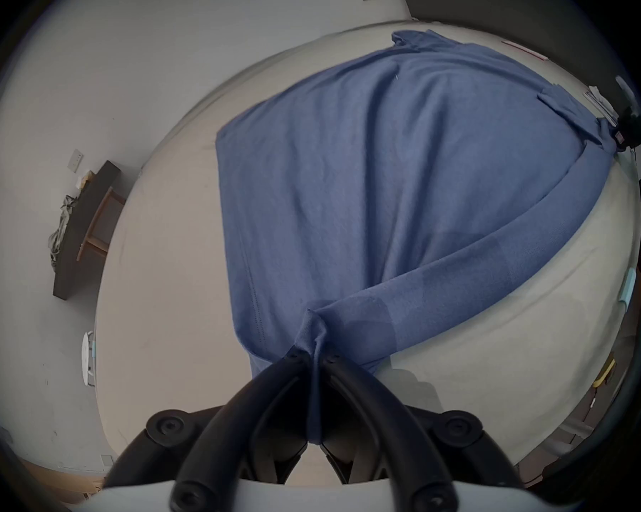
Is the spot at pixel 183,350 more than 6.4 cm from where the picture was taken? Format: JSON -> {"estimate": true}
Tell me if the spot at pixel 288,280 is nearer to the camera than 28 cm. Format: JSON -> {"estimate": true}
Let me know whether the spot at pixel 157,241 is farther from the camera than 10 cm. Format: JSON -> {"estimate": true}
How do the spot at pixel 181,257 and the spot at pixel 184,384 compare, which is closer to the camera? Format: JSON -> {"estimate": "spot at pixel 184,384"}
Can you measure the spot at pixel 181,257 to the spot at pixel 299,228 (centimeters)? Format: JSON -> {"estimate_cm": 15.9}
Quick one: depth of the spot at pixel 299,228 (centimeters)? Format: JSON -> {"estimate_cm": 15.5}
